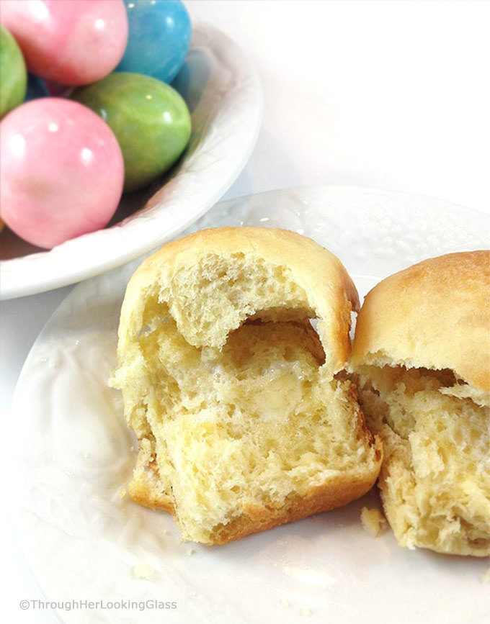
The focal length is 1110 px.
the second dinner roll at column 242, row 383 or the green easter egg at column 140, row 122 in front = the second dinner roll
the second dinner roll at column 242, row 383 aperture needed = 59 millimetres
